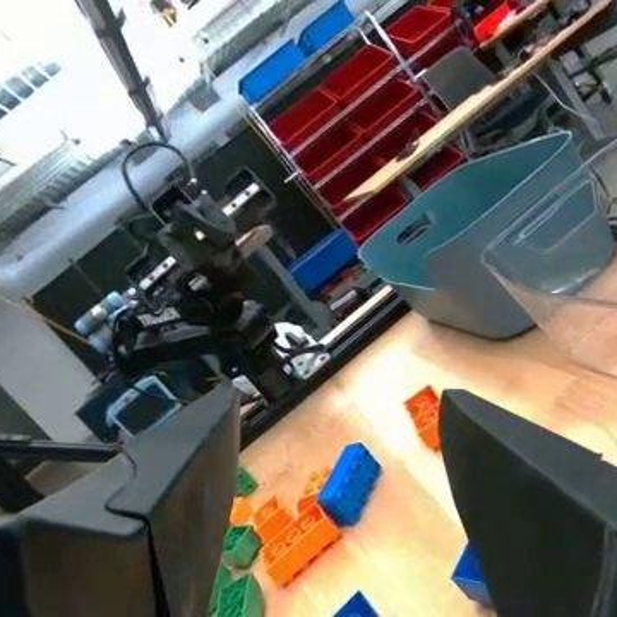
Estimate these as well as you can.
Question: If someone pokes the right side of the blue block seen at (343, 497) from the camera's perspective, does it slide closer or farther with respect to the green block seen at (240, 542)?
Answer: Closer

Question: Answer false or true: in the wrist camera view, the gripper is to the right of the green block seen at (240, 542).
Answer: True

